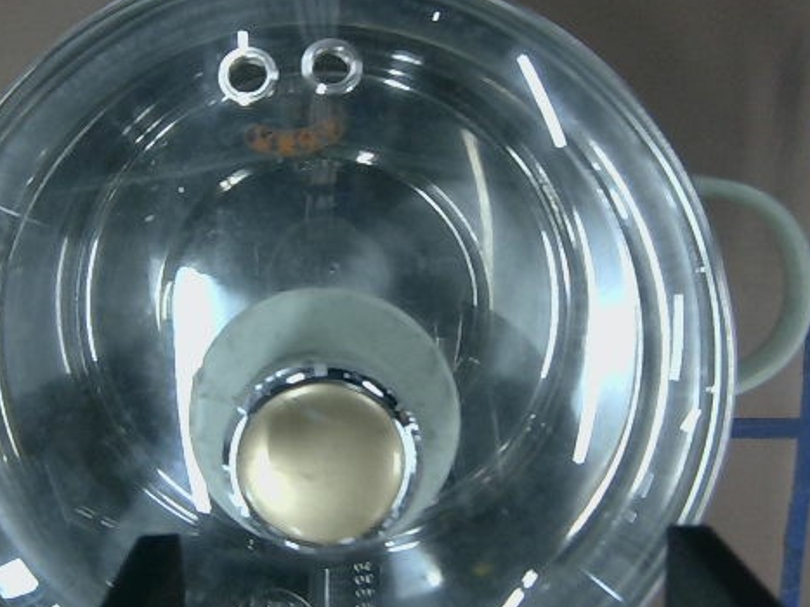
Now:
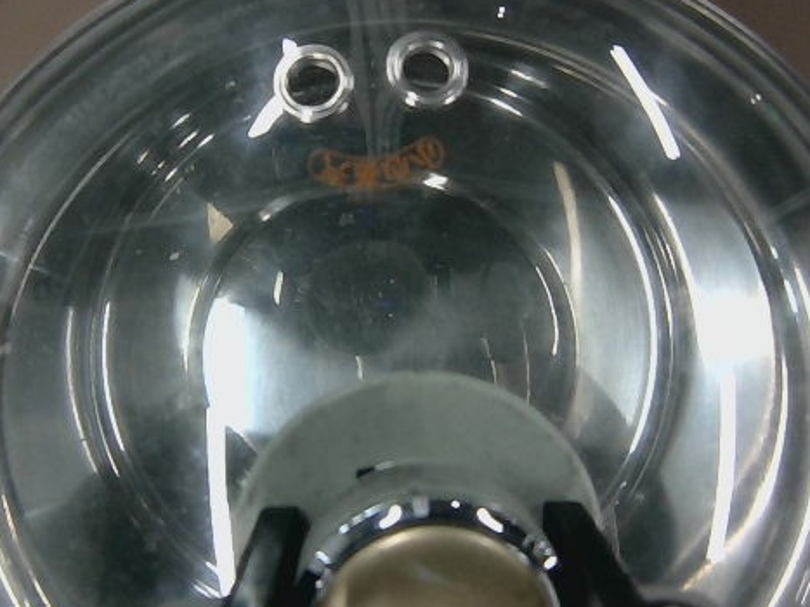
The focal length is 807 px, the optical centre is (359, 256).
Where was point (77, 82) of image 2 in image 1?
[69, 65]
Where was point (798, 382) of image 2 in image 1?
[646, 319]
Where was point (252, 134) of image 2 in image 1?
[210, 111]
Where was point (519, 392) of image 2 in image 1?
[431, 333]
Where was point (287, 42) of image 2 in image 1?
[236, 38]
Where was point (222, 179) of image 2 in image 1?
[186, 148]
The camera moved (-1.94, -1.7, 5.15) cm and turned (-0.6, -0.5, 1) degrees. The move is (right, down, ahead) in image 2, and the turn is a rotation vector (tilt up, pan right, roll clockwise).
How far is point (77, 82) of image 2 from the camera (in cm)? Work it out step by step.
Match in image 1: (69, 65)
Lens distortion: small
Corrected for the turn = (69, 65) rotated by (0.6, 0.5, -1) degrees = (73, 62)
Shift in y = 62 - 82 = -20 px
Pixels from centre = 62 - 256 = -194 px
Depth = (focal length × move down - pixels from centre × move ahead) / shift = (807 × (-1.7) - (-194) × 5.15) / (-20) = (-1371.9 - (-999.1)) / (-20) = -372.8 / (-20) = 18.6 cm
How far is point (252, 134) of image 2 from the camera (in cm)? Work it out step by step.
Match in image 1: (210, 111)
Lens distortion: small
Corrected for the turn = (210, 111) rotated by (0.6, 0.5, -1) degrees = (214, 105)
Shift in x = 214 - 252 = -38 px
Pixels from centre = 214 - 359 = -145 px
Depth = (focal length × move right - pixels from centre × move ahead) / shift = (807 × (-1.94) - (-145) × 5.15) / (-38) = (-1565.58 - (-746.75)) / (-38) = -818.83 / (-38) = 21.5 cm
